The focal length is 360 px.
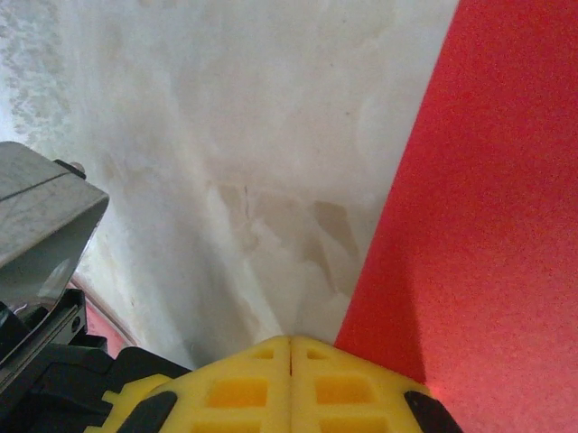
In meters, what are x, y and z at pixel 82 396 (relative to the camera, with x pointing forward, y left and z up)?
(0.095, 0.056, -0.048)

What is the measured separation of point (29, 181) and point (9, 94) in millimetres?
308

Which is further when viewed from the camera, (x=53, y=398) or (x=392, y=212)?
(x=53, y=398)

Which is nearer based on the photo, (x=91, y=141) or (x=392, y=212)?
(x=392, y=212)

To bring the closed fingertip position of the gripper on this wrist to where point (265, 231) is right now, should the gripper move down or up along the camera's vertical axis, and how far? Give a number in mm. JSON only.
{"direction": "up", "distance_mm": 32}

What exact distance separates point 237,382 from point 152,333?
0.117 meters

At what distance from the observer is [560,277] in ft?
0.162

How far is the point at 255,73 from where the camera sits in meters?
0.085

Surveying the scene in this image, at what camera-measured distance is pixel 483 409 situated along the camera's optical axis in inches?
2.43

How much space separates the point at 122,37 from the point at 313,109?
9.6 centimetres

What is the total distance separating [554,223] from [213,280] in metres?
0.095

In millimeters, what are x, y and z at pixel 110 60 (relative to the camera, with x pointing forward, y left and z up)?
(140, 71, 64)

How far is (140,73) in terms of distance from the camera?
0.125 m

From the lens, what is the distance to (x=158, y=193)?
0.440 ft

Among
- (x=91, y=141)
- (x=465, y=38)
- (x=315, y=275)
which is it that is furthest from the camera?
(x=91, y=141)

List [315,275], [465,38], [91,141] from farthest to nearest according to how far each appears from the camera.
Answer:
[91,141]
[315,275]
[465,38]

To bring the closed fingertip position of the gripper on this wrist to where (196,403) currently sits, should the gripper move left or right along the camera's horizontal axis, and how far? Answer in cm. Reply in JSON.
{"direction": "left", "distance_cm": 1.6}

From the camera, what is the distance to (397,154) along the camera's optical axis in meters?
0.063

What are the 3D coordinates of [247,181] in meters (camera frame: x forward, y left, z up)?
(0.095, 0.011, 0.010)

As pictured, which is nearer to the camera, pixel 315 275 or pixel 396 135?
pixel 396 135

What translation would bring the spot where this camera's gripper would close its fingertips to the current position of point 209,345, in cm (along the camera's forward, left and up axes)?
(3.8, 3.0, -1.1)

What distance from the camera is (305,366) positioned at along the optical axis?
0.238 feet

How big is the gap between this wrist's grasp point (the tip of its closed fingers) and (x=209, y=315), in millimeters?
43

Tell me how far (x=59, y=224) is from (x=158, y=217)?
0.075 metres

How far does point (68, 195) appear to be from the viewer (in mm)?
71

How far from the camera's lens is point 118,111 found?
14.5 centimetres
